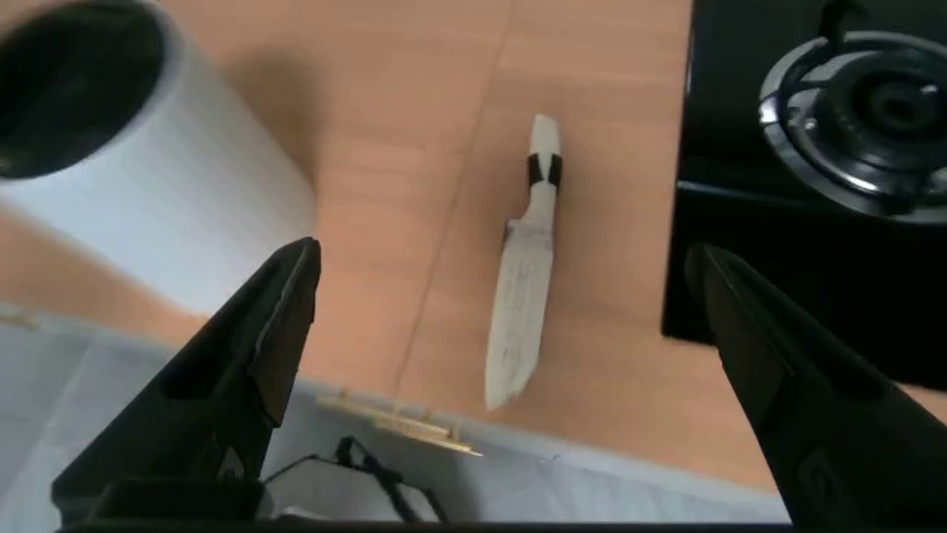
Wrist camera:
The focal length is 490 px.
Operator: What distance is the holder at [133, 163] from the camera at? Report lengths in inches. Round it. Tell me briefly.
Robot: From the lens, the holder at [133, 163] is about 11 inches away.
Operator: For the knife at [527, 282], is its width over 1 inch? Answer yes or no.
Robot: Yes.
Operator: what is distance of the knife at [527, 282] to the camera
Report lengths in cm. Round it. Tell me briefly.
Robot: In this image, the depth of the knife at [527, 282] is roughly 40 centimeters.
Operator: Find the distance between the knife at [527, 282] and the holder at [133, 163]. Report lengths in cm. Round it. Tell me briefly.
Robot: Measured in 3D, the distance from the knife at [527, 282] to the holder at [133, 163] is 28 centimeters.
